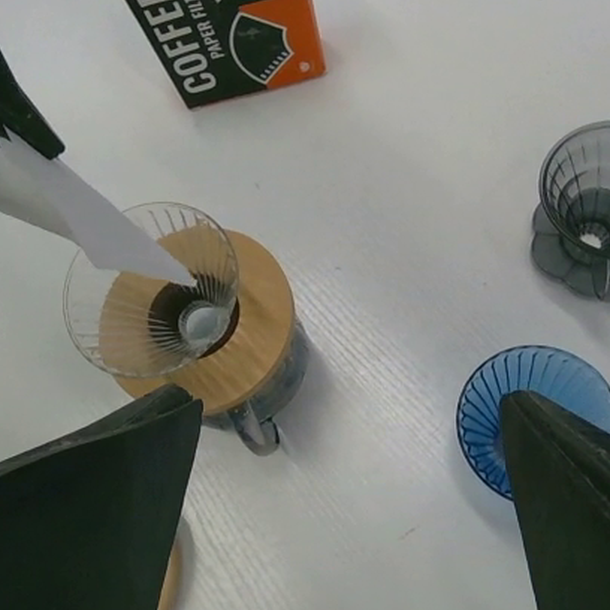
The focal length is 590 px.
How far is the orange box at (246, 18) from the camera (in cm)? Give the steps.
Physical span: about 13.3 cm
Edge pixels: (148, 40), (312, 5)
Span in pixels = sqrt((312 - 148)^2 + (40 - 5)^2) = 168 px
Distance from the camera = focal length * physical span / span in pixels = 590 * 13.3 / 168 = 46.7 cm
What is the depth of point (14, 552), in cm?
7.0
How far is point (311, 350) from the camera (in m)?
0.453
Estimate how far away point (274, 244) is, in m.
0.486
